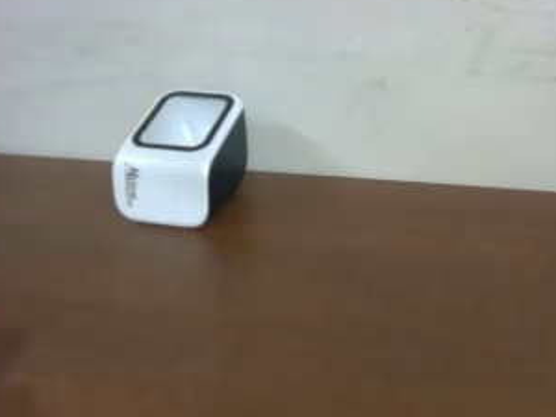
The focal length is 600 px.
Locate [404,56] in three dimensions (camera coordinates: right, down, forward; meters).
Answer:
(0.123, -0.146, 0.575)

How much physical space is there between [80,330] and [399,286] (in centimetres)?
22.5

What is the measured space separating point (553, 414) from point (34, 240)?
1.437ft

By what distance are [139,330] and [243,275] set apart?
0.092m

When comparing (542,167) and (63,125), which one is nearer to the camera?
(542,167)

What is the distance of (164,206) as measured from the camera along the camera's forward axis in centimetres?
55.2

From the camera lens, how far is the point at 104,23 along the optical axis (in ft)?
2.134

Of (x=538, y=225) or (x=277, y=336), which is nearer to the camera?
(x=277, y=336)

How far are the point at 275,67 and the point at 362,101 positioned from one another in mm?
92

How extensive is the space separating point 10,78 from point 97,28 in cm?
12.4

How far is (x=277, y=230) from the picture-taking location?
1.785 feet

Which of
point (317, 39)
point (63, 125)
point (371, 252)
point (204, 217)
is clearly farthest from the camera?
point (63, 125)

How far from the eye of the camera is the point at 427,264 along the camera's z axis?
0.475m

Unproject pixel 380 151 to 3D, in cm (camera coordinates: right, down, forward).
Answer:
(10.8, -6.0, 62.2)

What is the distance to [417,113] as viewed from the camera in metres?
0.594

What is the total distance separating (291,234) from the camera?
0.535 metres

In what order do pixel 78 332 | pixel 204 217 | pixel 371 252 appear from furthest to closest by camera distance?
pixel 204 217, pixel 371 252, pixel 78 332

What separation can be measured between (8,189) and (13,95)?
122mm

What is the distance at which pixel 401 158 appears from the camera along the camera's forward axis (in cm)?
61.9

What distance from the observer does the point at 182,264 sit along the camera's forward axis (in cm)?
50.0

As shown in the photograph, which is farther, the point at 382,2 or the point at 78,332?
the point at 382,2

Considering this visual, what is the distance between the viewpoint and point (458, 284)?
446 mm

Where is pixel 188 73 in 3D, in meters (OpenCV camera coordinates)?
(-0.088, -0.137, 0.647)
